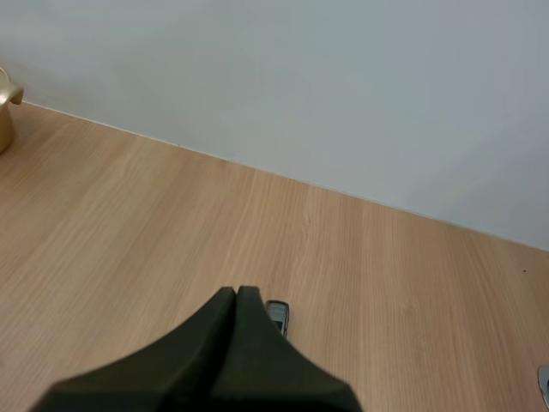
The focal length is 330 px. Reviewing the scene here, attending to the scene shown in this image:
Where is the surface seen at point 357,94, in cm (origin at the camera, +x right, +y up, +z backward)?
(9.3, 13.2, -38.3)

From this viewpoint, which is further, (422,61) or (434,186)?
(434,186)

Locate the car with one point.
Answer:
(278, 315)

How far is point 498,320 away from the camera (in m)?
0.398

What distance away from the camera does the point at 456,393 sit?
0.330 metres

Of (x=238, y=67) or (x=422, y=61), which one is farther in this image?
(x=238, y=67)

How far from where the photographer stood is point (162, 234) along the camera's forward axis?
15.25 inches

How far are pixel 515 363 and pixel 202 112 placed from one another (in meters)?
0.479

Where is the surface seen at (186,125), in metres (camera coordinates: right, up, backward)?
(-0.127, 0.118, -0.466)

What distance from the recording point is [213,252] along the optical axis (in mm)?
384

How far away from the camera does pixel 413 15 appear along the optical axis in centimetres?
31.5

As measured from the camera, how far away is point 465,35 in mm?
319

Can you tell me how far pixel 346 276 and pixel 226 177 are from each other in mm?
212

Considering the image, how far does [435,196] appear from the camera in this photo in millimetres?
465

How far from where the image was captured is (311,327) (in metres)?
0.347

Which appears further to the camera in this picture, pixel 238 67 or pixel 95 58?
pixel 95 58

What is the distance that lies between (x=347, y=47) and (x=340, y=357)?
32.0cm

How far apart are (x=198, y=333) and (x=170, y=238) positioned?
1.070ft
